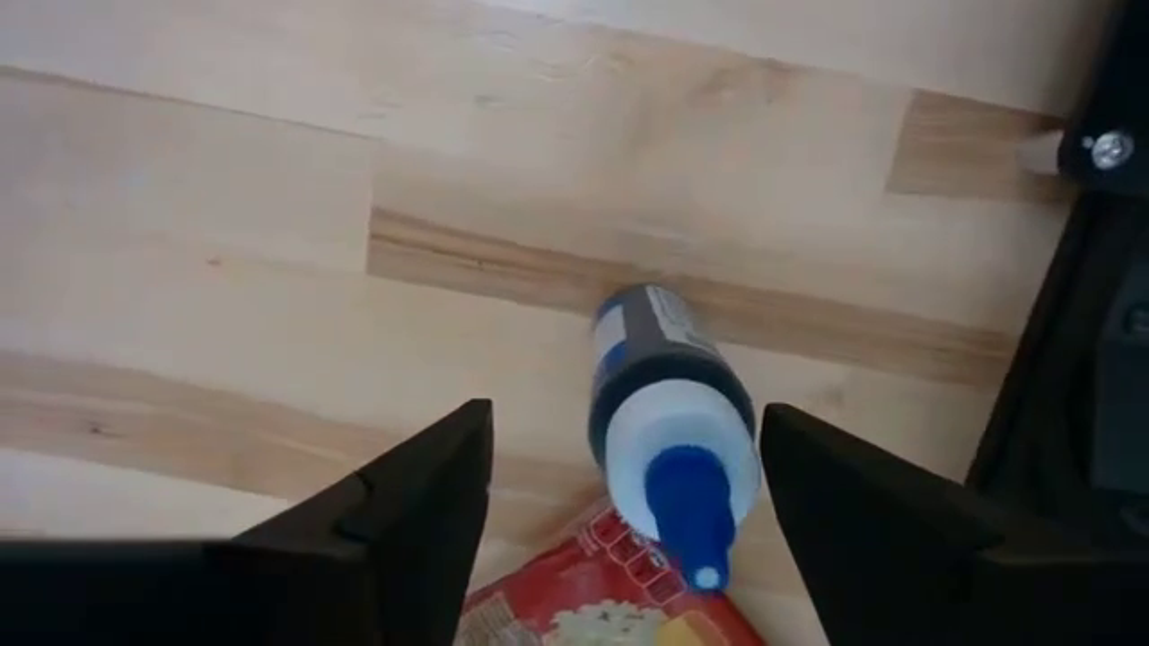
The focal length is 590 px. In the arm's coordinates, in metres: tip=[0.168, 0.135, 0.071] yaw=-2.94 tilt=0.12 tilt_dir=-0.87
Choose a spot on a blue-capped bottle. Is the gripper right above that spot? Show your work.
Blue-capped bottle: pixel (672, 406)
Spot straight below the gripper: (631, 426)
Offset right in the picture ≈ 0.007 m
Offset up in the picture ≈ 0.005 m
Picture right, in the arm's axes = (cos(yaw), sin(yaw)) = (cos(-2.94), sin(-2.94)) = (-0.980, -0.200)
Picture up, in the arm's axes = (-sin(yaw), cos(yaw)) = (0.200, -0.980)
Move = offset right * picture right + offset up * picture up = 0.007 * (-0.980, -0.200) + 0.005 * (0.200, -0.980) = (-0.006, -0.006) m
Goal = tip + move = (0.168, 0.135) + (-0.006, -0.006) = (0.162, 0.129) m
Distance to move = sqrt((-0.006)^2 + (-0.006)^2) = 0.008 m
Lined up (within 0.02 m)? 0.008 < 0.02, so yes
